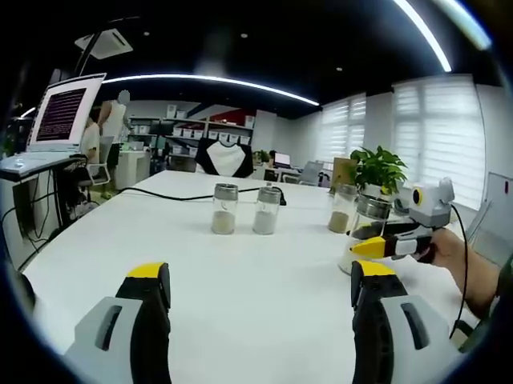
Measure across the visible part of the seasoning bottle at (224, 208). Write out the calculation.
Physical size ~ 3.9 cm
Edges: (214, 208), (236, 209)
Size in pixels = sqrt((236 - 214)**2 + (209 - 208)**2) = 22 px
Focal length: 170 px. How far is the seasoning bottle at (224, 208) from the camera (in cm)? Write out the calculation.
Depth = focal length * physical size / size in pixels = 170 * 3.9 / 22 = 30.1 cm
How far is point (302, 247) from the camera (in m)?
0.296
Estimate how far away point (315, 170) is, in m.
2.550
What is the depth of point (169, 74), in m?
2.564
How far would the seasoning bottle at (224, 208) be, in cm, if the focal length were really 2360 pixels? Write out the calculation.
Depth = focal length * physical size / size in pixels = 2360 * 3.9 / 22 = 418.4 cm
